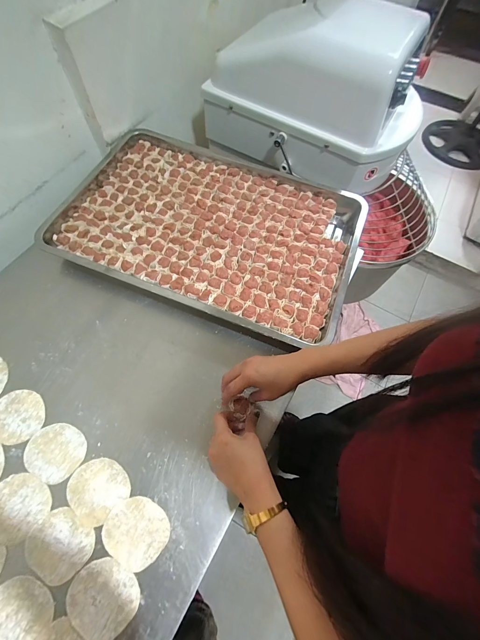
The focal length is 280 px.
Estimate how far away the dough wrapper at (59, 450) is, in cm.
41.7
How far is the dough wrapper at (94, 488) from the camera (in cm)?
40.1
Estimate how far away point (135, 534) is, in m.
0.380
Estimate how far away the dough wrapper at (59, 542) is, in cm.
37.4
